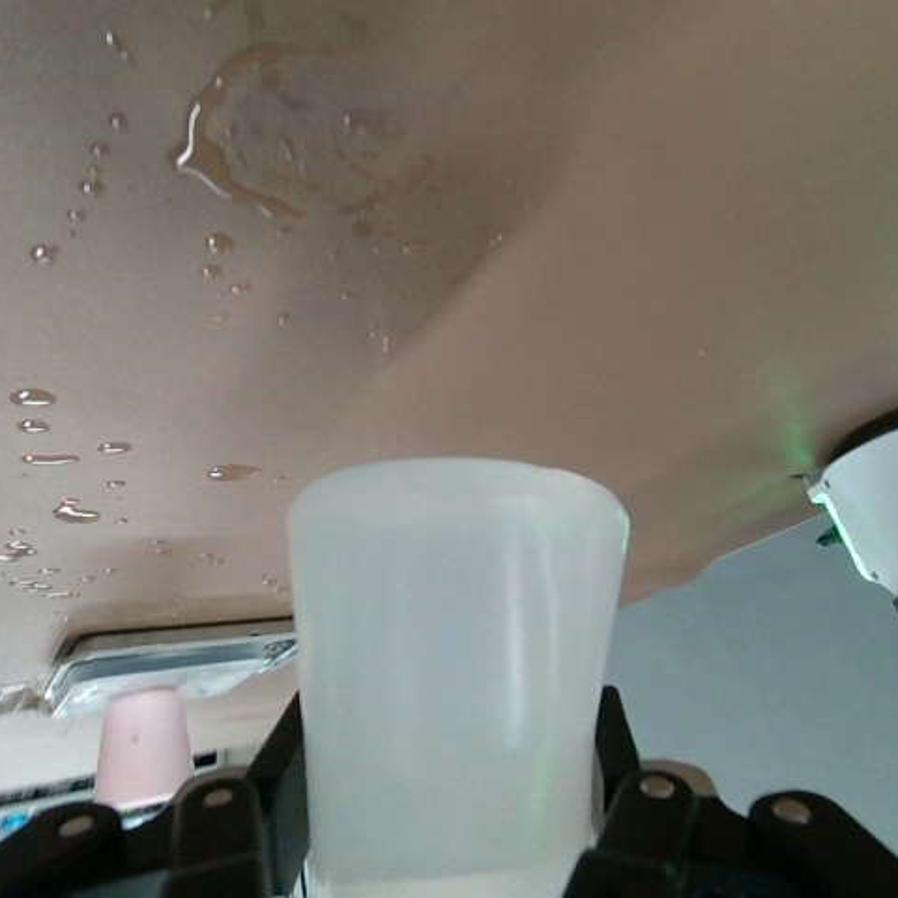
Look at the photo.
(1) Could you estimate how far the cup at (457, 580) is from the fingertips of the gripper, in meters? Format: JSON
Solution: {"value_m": 0.056}
